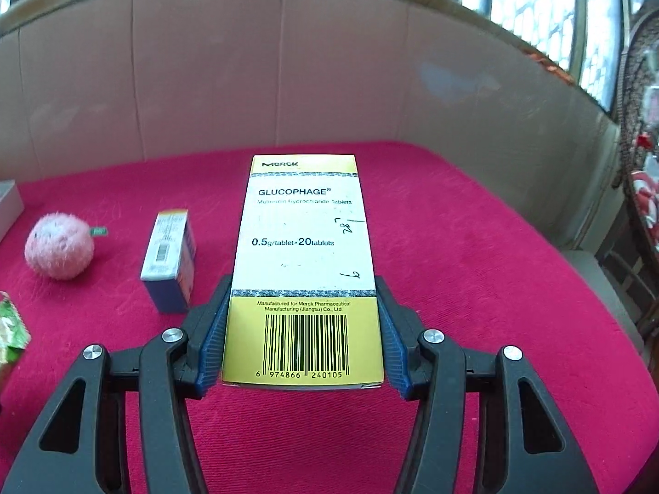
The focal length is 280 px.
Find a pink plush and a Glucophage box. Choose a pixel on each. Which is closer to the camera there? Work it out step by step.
Pink plush: pixel (60, 247), depth ≈ 15.9 cm
Glucophage box: pixel (303, 315), depth ≈ 9.6 cm
Compare the depths: 9.6 < 15.9
Answer: Glucophage box
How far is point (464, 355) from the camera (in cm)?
6.6
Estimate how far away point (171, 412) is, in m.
0.049
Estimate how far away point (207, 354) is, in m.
0.074
